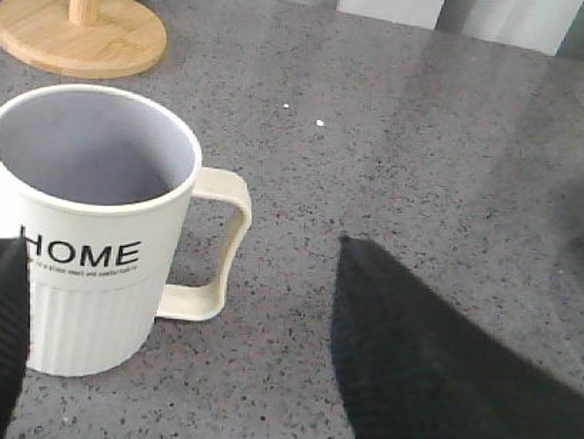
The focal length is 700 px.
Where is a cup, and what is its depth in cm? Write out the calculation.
Location: (94, 172)
Opposite edges: (73, 84), (152, 321)
Span in the image = sqrt((152 - 73)^2 + (321 - 84)^2) = 250 px
Physical span ≈ 10.7 cm
Depth = focal length * physical span / span in the image = 700 * 10.7 / 250 = 30.0 cm
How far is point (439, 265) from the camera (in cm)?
39.1
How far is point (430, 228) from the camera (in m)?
0.418
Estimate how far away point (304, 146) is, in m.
0.466
